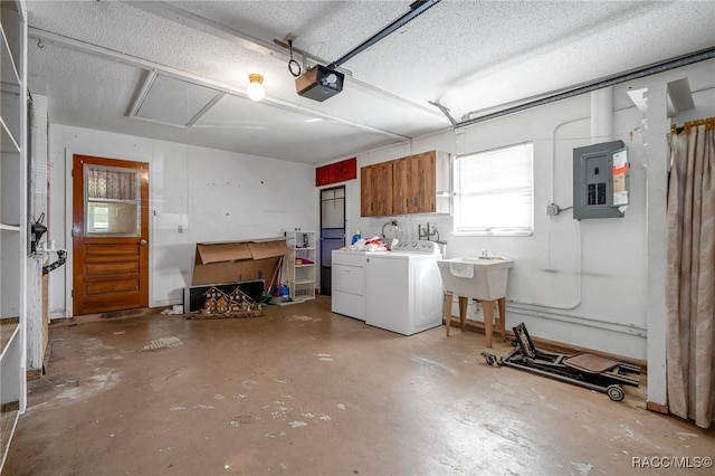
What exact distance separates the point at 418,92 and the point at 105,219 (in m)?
4.55

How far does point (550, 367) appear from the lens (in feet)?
9.41

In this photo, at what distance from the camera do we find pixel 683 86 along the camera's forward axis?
228cm

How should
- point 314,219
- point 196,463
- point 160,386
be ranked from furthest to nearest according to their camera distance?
1. point 314,219
2. point 160,386
3. point 196,463

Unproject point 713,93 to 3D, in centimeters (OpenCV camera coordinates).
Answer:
(283, -115, 262)

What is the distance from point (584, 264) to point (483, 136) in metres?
1.86

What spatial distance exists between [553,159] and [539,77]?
895 millimetres

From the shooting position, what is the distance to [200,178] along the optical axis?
17.7ft

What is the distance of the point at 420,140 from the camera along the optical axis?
4.88 metres

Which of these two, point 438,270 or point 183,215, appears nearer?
point 438,270

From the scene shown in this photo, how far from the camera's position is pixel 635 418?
83.8 inches

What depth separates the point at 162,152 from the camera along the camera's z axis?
506 centimetres

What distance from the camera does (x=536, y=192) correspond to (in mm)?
3619

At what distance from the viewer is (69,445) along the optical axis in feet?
6.07

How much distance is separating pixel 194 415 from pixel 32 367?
5.47 feet

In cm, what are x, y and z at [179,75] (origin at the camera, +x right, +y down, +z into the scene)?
(-157, -143, 290)

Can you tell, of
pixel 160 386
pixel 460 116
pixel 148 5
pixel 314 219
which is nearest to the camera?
pixel 148 5

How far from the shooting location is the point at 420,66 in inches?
112

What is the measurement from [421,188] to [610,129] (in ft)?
6.73

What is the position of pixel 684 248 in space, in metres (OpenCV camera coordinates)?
(2.15, 0.07, 2.16)

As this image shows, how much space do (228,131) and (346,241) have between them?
2.71m

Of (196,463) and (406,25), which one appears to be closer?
(196,463)

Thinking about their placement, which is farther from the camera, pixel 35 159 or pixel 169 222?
pixel 169 222
